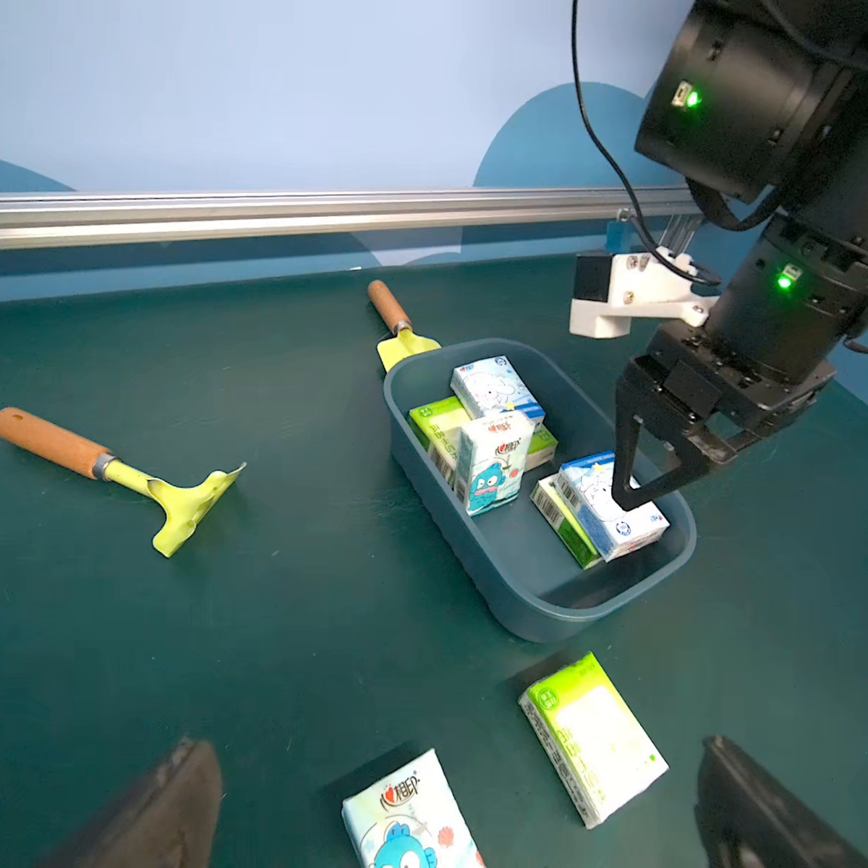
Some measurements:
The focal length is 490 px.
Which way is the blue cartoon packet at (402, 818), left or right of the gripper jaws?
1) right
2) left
2
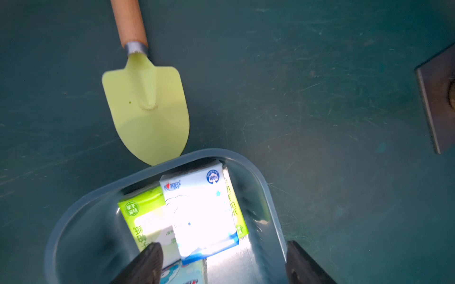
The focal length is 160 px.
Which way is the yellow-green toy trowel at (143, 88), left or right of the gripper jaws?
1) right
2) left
2
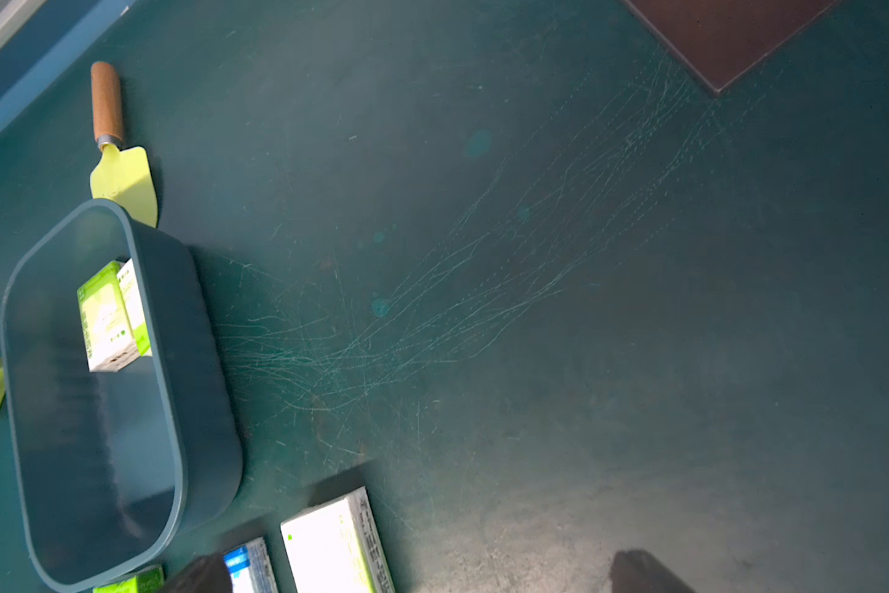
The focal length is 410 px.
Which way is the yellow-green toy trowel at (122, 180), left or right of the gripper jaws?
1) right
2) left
2
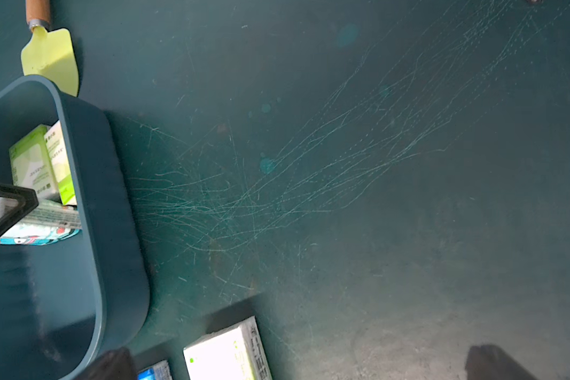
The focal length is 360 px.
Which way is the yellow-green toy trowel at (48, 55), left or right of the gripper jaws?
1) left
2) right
1
